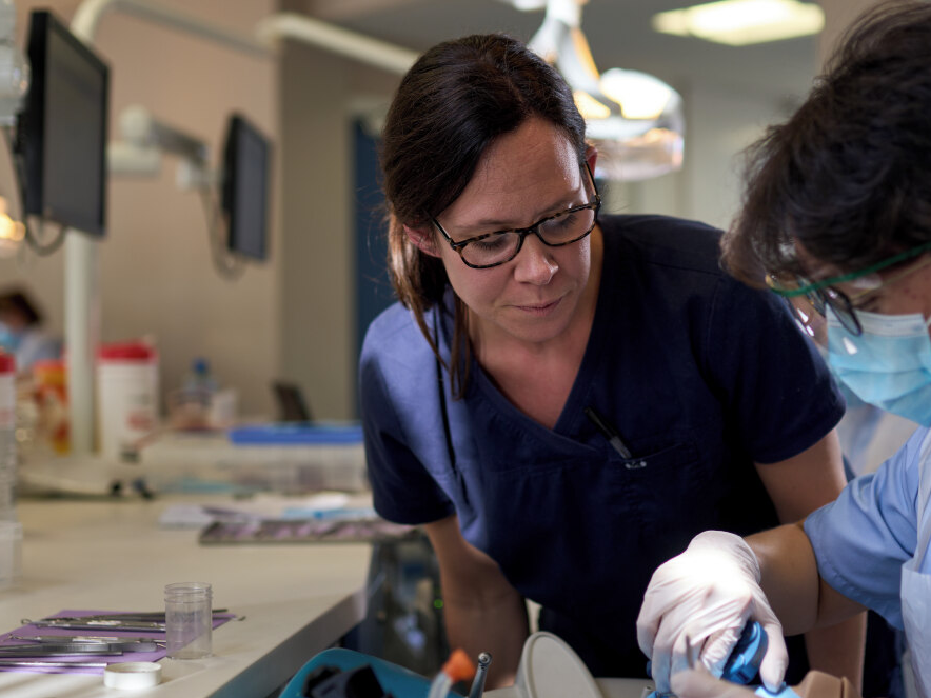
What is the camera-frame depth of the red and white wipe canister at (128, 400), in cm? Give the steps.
Edge pixels: (129, 340), (129, 461)
True size parallel to the image plane ≈ 32.5 cm
Size in pixels = 461 − 340 = 121 px
Focal length ≈ 1170 px
Depth = focal length × true size / size in pixels = 1170 × 32.5 / 121 = 314.3 cm
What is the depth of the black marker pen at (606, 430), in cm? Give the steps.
Edge pixels: (588, 407), (630, 459)
True size parallel to the image plane ≈ 8.5 cm
Size in pixels = √((630 − 588)² + (459 − 407)²) = 67 px
Depth = focal length × true size / size in pixels = 1170 × 8.5 / 67 = 148.4 cm
